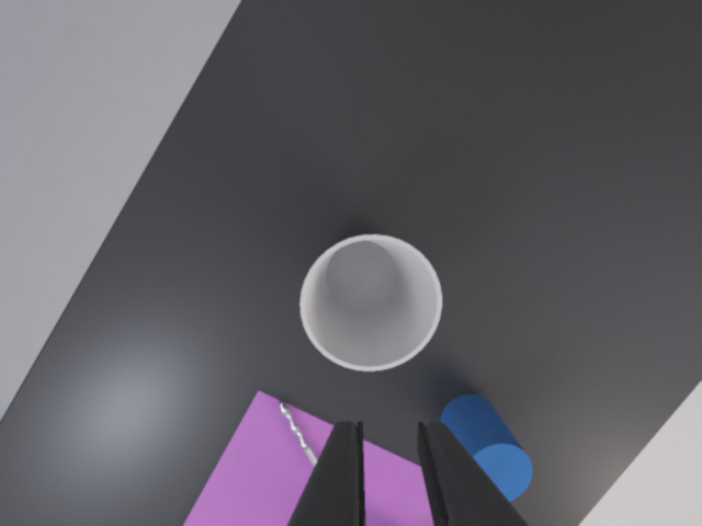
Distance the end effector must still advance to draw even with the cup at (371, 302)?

~248 mm.

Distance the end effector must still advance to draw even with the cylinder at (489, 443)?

~188 mm.

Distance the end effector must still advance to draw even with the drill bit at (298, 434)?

~242 mm.

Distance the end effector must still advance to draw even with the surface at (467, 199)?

~256 mm.

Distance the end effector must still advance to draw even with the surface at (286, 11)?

~245 mm.

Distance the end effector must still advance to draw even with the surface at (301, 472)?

~248 mm.

